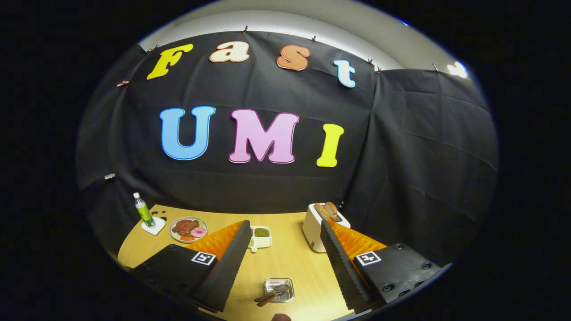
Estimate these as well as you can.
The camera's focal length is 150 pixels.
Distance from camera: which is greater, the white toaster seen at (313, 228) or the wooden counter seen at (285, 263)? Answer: The white toaster
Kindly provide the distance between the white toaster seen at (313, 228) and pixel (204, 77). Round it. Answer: 96 centimetres
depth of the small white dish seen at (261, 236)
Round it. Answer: 55 centimetres
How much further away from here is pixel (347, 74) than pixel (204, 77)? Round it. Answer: 25 centimetres
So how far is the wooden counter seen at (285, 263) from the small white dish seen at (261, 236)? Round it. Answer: 18 centimetres
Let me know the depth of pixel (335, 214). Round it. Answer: 49 centimetres
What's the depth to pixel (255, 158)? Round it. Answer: 74 centimetres
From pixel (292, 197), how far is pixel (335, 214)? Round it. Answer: 41 centimetres
